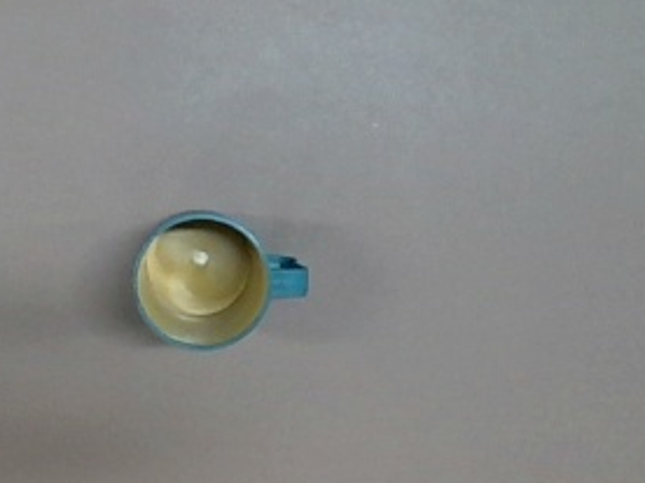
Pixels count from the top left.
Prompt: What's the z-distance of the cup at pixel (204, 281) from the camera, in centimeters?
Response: 61.2 centimeters

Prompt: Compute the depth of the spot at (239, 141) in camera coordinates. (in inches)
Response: 24.2 inches

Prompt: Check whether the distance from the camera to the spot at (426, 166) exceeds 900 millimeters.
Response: Nope

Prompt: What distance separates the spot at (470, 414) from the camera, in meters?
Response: 0.655 meters

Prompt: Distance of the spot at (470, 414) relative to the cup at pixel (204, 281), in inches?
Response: 8.4 inches

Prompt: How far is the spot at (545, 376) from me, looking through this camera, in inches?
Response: 25.9 inches

